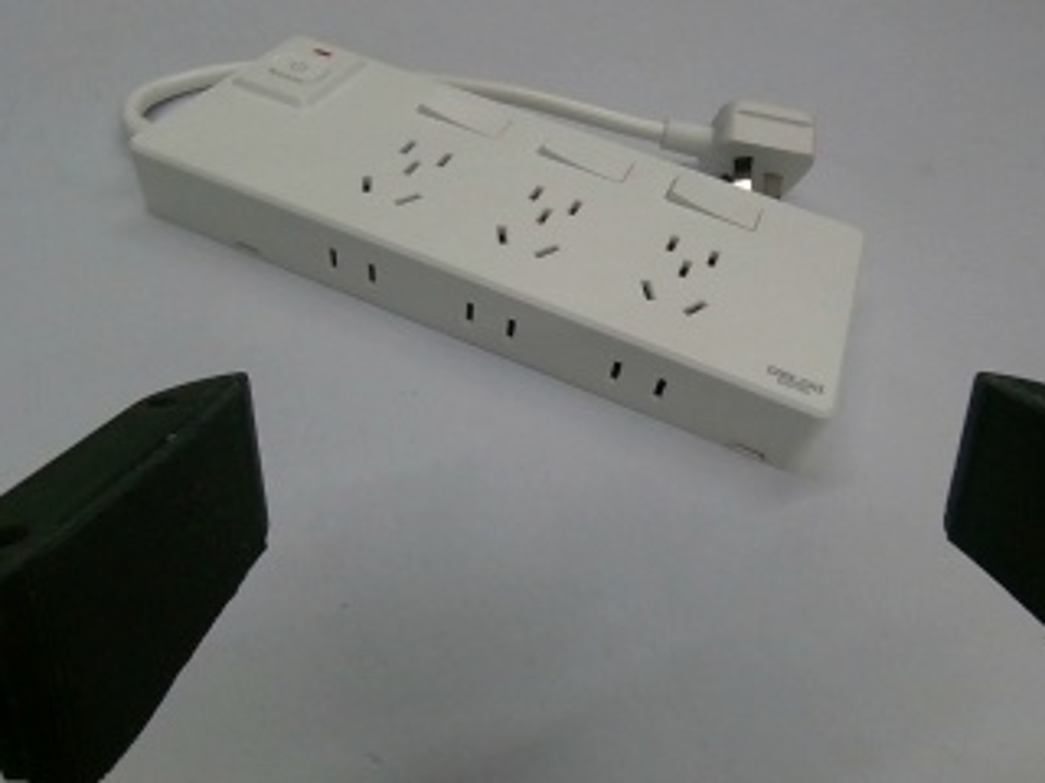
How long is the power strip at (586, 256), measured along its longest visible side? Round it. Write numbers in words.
Twenty-one centimetres

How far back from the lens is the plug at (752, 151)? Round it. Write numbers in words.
Twenty-four centimetres

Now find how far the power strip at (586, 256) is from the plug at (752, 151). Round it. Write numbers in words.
Nine centimetres

